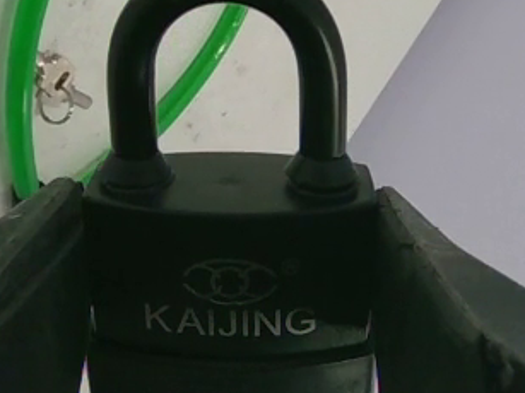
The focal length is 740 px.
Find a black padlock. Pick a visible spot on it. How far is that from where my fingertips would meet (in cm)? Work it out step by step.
Where the fingertips would meet: pixel (228, 197), depth: about 14.9 cm
Black padlock: pixel (230, 233), depth: about 12.6 cm
Forward = object depth - fingertip depth = 12.6 - 14.9 = -2.3 cm
Right of the fingertips: about 0.1 cm
Down from the fingertips: about 0.4 cm
Distance = sqrt(forward^2 + right^2 + down^2) = sqrt((-2.3)^2 + 0.1^2 + 0.4^2) = 2.3 cm
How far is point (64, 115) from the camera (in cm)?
37.9
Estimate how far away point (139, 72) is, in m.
0.129
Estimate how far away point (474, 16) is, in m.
0.888
